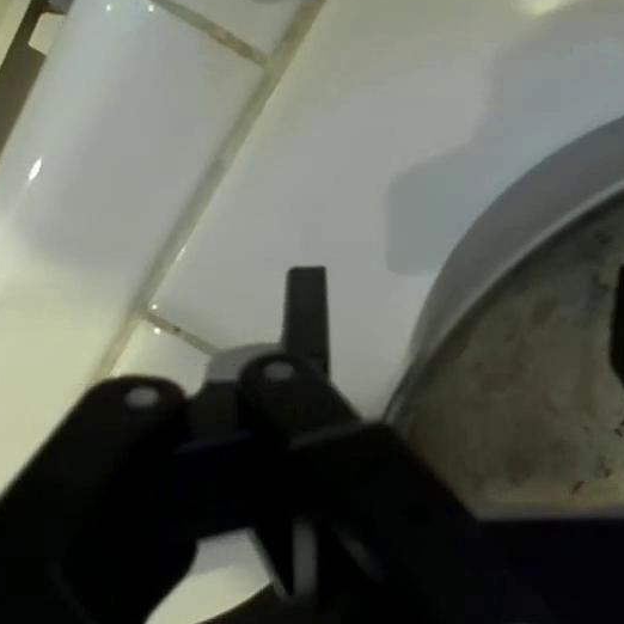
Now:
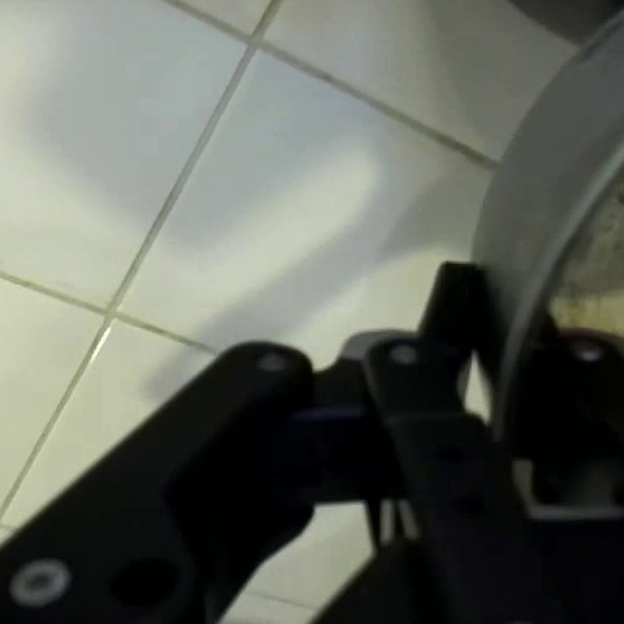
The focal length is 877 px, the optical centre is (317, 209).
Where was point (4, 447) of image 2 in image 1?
out of view
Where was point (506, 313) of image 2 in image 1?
on the gripper
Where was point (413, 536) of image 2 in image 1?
on the gripper
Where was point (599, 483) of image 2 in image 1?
on the gripper
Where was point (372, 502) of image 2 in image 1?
on the gripper
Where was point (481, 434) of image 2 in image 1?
on the gripper
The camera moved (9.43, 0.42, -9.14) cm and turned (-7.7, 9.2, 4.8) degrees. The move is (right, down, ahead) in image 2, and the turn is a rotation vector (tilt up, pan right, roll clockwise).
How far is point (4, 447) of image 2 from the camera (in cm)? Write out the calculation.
In image 1: out of view, so can't triangulate
Depth ≈ 33.8 cm
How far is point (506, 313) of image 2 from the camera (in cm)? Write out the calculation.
In image 1: it moves with the camera, so can't triangulate
Depth ≈ 13.8 cm
